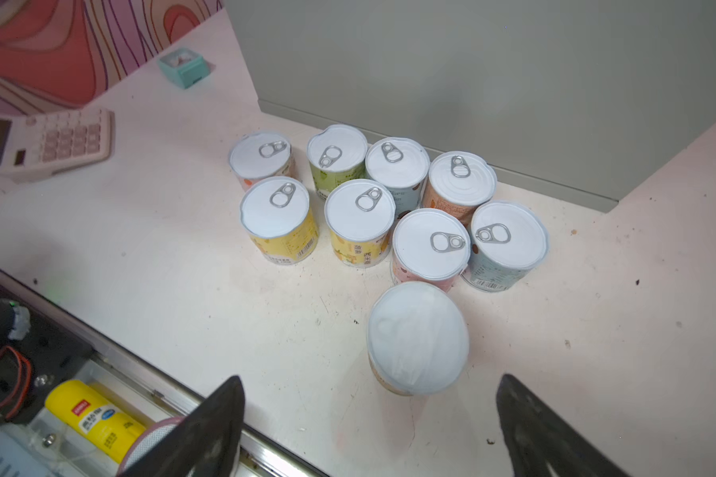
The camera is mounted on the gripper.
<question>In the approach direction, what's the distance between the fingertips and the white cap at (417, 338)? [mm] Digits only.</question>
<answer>82</answer>
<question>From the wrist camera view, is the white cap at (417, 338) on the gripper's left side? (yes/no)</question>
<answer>No.</answer>
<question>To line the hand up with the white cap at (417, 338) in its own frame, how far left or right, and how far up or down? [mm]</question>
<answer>right 40, down 63</answer>
